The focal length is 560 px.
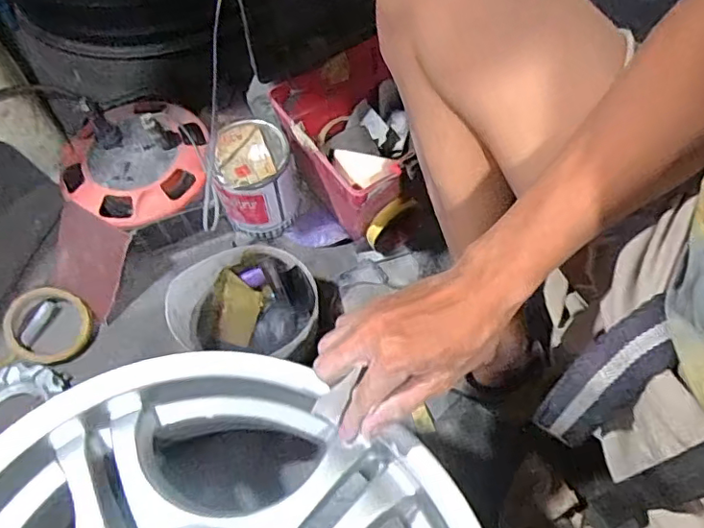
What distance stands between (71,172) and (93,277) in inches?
5.46

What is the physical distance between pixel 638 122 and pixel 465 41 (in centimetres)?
13.1

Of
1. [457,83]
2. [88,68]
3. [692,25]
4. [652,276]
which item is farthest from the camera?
[88,68]

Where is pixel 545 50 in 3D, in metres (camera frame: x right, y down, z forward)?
(0.139, -0.154, 0.397)

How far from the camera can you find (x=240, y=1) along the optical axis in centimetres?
59.6

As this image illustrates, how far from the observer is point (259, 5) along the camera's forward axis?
0.615m

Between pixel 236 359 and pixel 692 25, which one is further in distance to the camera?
pixel 236 359

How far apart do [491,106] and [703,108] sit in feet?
0.454

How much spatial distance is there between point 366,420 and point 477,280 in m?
0.127

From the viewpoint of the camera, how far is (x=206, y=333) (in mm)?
672

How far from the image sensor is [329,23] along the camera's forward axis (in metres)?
0.696

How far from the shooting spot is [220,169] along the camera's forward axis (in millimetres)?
659

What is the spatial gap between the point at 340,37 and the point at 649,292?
0.522 m

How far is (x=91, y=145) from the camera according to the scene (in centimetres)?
71.1

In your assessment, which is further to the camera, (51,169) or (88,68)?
(88,68)

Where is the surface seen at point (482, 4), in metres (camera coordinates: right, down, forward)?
(0.093, -0.185, 0.390)

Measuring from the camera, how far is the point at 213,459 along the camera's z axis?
0.627 m

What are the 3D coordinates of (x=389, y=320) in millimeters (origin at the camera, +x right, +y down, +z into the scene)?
(26, 39, 389)

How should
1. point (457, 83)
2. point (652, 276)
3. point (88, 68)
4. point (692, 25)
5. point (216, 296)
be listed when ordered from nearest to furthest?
point (692, 25)
point (652, 276)
point (457, 83)
point (216, 296)
point (88, 68)

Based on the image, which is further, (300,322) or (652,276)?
(300,322)

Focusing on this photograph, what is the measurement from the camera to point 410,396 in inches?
15.55

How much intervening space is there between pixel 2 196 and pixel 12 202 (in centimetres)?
1.4

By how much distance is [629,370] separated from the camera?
337 mm
